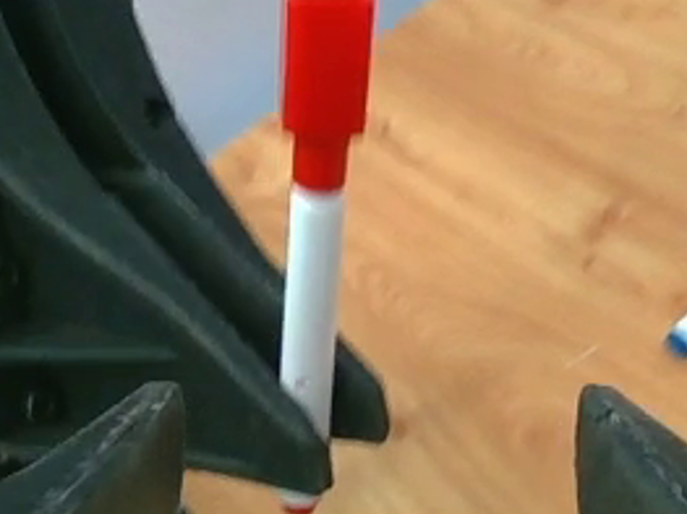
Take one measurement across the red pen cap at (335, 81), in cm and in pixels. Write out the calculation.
Real span ≈ 1.2 cm
Edge pixels: (283, 78), (366, 84)
Span in pixels = sqrt((366 - 283)^2 + (84 - 78)^2) = 83 px
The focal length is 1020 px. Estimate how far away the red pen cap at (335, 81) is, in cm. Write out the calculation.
Depth = focal length * real span / span in pixels = 1020 * 1.2 / 83 = 14.7 cm
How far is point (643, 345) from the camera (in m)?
0.515
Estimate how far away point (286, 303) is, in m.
0.178
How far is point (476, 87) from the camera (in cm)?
72.8
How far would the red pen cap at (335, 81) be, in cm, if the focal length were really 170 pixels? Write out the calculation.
Depth = focal length * real span / span in pixels = 170 * 1.2 / 83 = 2.5 cm
